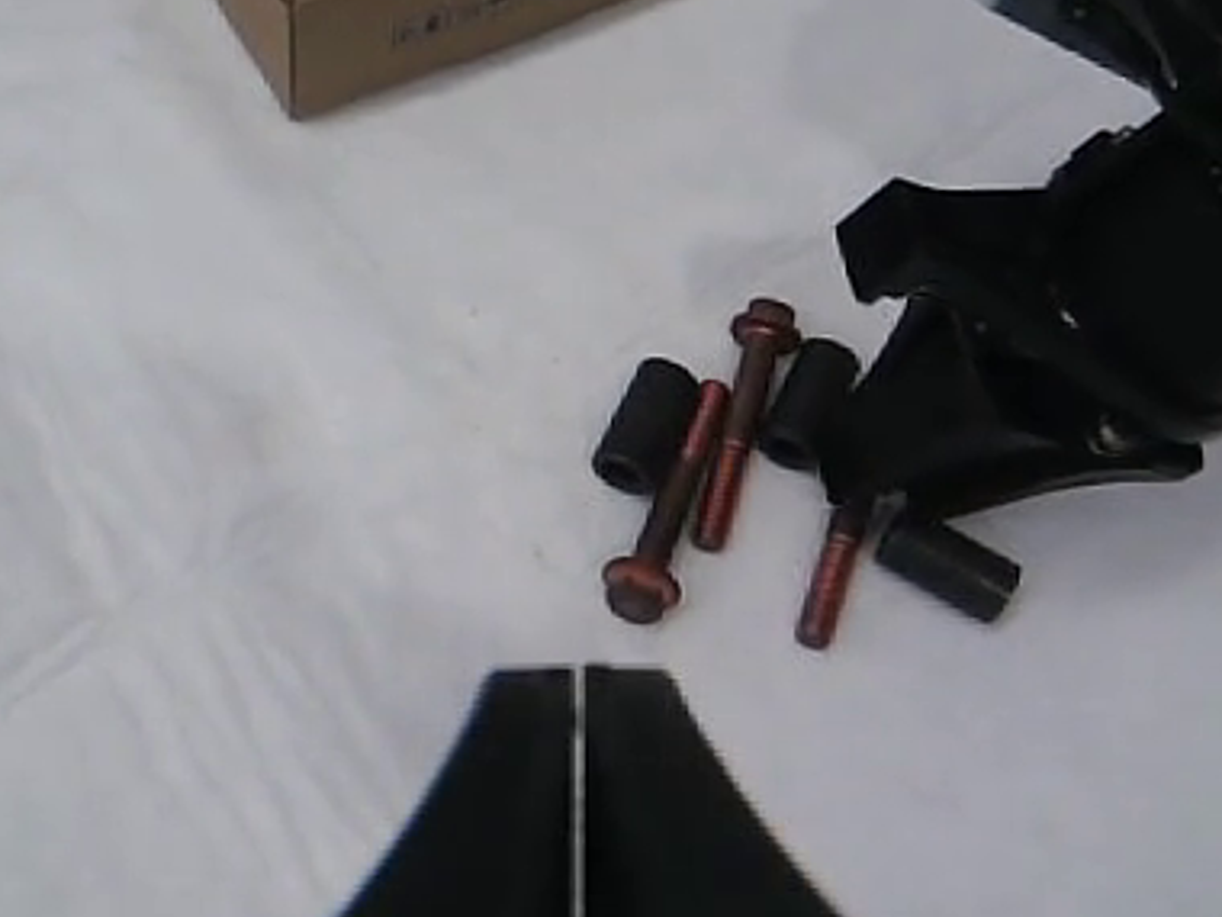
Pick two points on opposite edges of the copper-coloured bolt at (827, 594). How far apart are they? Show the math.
Actual span ≈ 3.9 cm
Opposite edges: (811, 647), (855, 505)
Apparent span = √((855 - 811)² + (647 - 505)²) = 149 px
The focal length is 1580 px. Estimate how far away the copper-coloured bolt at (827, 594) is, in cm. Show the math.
Distance = focal length × actual span / apparent span = 1580 × 3.9 / 149 = 41.4 cm
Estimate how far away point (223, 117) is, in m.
0.460
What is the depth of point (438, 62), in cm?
47.3
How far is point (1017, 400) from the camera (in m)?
0.354
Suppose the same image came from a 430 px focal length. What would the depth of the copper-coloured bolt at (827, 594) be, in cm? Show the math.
Distance = focal length × actual span / apparent span = 430 × 3.9 / 149 = 11.3 cm
